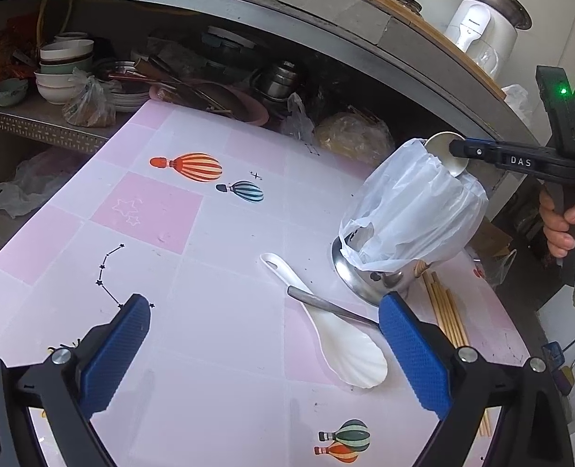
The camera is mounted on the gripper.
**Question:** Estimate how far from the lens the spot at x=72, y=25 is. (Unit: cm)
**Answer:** 60.3

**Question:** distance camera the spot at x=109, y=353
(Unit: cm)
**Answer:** 7.2

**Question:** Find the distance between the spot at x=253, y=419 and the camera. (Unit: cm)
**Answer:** 16.9

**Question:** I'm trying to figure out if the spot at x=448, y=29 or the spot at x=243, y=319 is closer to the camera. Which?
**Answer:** spot at x=243, y=319

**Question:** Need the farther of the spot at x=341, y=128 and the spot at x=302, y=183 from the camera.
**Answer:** spot at x=341, y=128

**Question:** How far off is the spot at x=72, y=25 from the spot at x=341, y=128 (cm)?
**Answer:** 102.1

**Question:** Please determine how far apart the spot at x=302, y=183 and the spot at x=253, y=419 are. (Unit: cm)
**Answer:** 33.3

